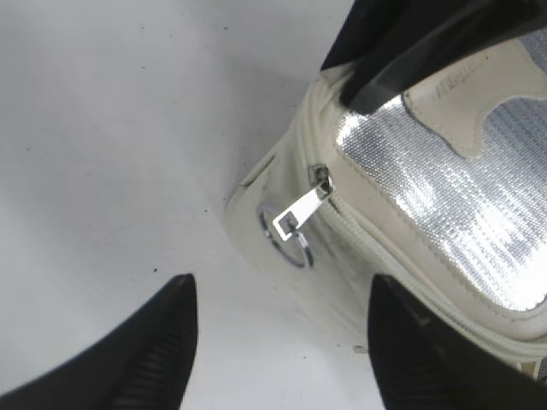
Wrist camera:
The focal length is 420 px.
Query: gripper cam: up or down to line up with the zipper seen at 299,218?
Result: up
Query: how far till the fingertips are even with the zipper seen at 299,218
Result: 40 mm
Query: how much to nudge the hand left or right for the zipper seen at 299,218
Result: 6 mm to the right
